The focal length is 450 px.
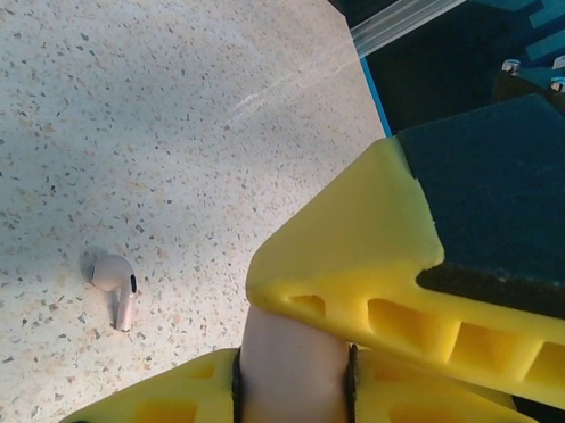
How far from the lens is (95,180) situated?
207mm

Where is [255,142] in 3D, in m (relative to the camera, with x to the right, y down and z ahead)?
(-0.020, -0.053, 0.340)

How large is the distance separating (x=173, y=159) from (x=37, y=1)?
0.100 m

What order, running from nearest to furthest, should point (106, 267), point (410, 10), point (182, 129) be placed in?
1. point (106, 267)
2. point (182, 129)
3. point (410, 10)

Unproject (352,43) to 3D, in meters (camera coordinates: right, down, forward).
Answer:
(0.109, -0.261, 0.687)

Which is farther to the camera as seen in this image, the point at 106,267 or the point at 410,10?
the point at 410,10

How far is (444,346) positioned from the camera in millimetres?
68

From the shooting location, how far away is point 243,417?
75 mm

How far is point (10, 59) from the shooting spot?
0.193 m

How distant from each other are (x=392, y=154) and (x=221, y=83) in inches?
10.75

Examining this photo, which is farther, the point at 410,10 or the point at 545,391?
the point at 410,10

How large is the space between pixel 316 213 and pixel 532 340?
3.9 cm

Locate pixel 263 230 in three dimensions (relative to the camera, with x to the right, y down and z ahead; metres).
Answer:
(-0.013, 0.013, 0.307)

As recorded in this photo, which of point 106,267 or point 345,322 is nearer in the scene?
point 345,322

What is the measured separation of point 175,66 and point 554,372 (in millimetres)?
277

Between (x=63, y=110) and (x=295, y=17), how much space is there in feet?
1.217

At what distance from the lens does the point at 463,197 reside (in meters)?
0.065

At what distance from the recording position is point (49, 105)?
0.201 metres

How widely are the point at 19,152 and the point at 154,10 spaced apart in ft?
0.509

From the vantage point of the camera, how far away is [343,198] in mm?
78

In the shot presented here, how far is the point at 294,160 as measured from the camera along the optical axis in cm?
38.4

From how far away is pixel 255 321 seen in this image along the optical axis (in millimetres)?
81

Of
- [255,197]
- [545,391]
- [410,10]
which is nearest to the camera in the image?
[545,391]
